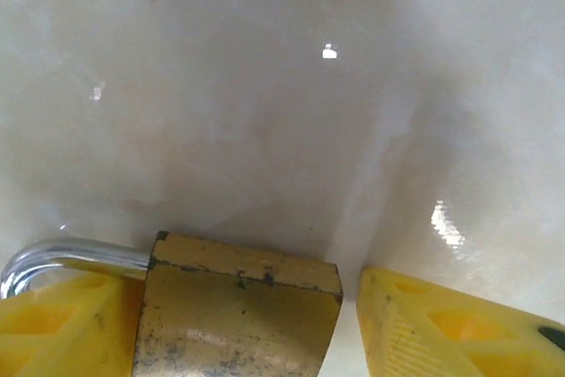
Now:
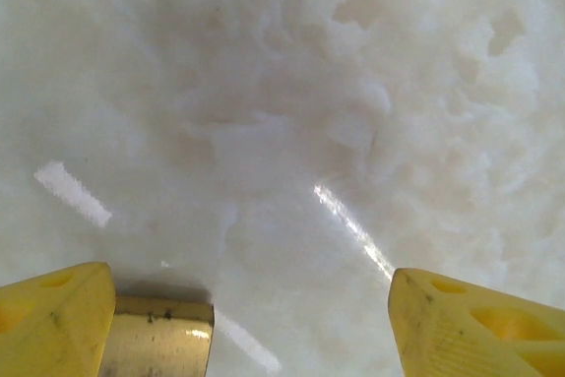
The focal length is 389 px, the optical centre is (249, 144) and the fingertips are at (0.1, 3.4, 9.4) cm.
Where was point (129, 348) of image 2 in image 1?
[206, 323]
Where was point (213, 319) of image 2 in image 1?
[340, 290]
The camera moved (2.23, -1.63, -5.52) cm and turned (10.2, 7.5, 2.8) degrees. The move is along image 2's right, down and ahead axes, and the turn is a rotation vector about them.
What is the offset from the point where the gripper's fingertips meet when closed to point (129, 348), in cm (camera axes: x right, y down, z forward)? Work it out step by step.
Match in image 1: (206, 323)
Lens distortion: small
Corrected for the turn = (206, 323) rotated by (-10.2, -7.5, -2.8) degrees = (157, 425)
Shift in y = 425 - 348 = 77 px
Pixels from centre = 425 - 144 = 281 px
Depth = (focal length * move down - pixels from centre * move ahead) / shift = (389 * (-1.63) - 281 * (-5.52)) / 77 = (-634.07 - (-1551.12)) / 77 = 917.05 / 77 = 11.9 cm
Right of the camera ~ -3.7 cm
Down from the camera ~ 6.4 cm
From the fingertips = (right, down, depth) - fingertips = (-3.7, 6.4, 11.9) - (0.1, 3.4, 9.4) = (-3.8, 3.0, 2.5) cm
Would closing now pinch that exact spot? no
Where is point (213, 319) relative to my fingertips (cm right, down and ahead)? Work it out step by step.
Match in image 1: (340, 290)
Lens distortion: small
Corrected for the turn = (340, 290) rotated by (-10.2, -7.5, -2.8) degrees = (302, 367)
Shift in x = 302 - 213 = 89 px
Pixels from centre = 302 - 249 = 53 px
Depth = (focal length * move right - pixels from centre * move ahead) / shift = (389 * 2.23 - 53 * (-5.52)) / 89 = (867.47 - (-292.56)) / 89 = 1160.03 / 89 = 13.0 cm
Right of the camera = (x - centre x) * depth / focal length = (213 - 249) * 13.0 / 389 = -1.2 cm
Down from the camera = (y - centre y) * depth / focal length = (319 - 144) * 13.0 / 389 = 5.8 cm
From the fingertips = (right, down, depth) - fingertips = (-1.2, 5.8, 13.0) - (0.1, 3.4, 9.4) = (-1.3, 2.4, 3.6) cm
Would closing now pinch that exact spot? no
